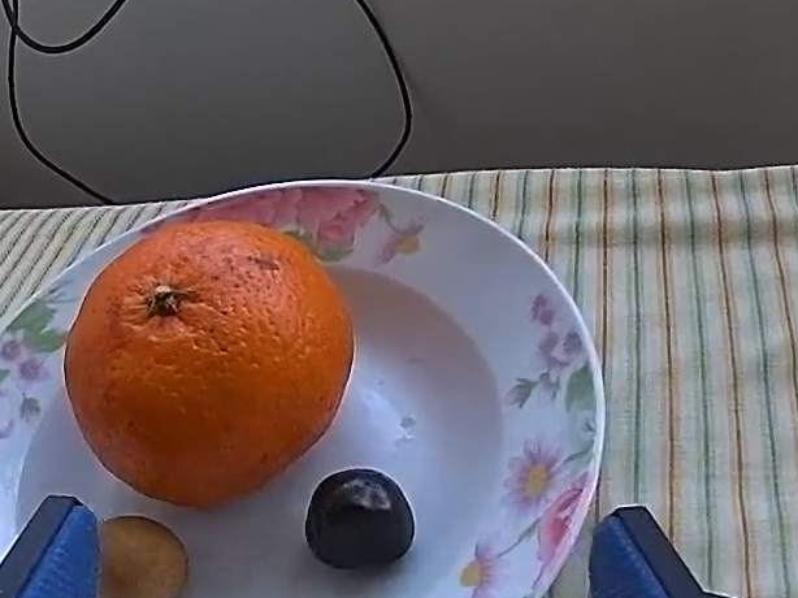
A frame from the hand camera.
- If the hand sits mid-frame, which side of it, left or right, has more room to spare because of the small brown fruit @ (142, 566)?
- Right
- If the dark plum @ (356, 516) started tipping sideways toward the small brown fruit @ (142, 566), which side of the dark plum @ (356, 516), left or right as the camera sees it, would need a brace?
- Left
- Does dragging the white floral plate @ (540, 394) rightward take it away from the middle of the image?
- Yes
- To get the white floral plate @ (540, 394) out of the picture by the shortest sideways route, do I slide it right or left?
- Right
